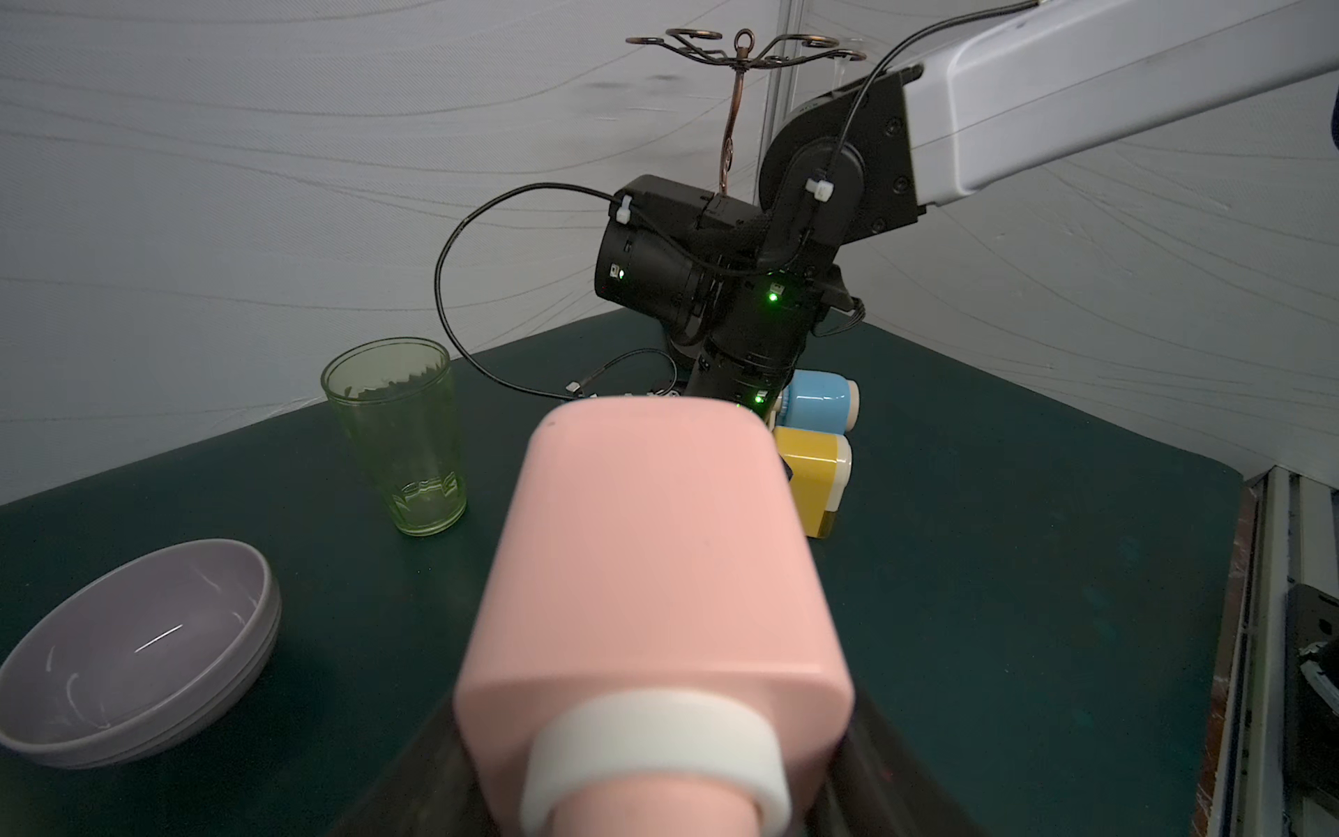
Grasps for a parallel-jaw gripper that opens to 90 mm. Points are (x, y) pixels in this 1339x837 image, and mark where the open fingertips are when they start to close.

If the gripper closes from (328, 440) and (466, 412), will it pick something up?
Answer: Yes

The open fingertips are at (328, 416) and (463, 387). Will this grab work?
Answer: Yes

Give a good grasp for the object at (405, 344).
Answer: [[327, 418], [461, 383]]

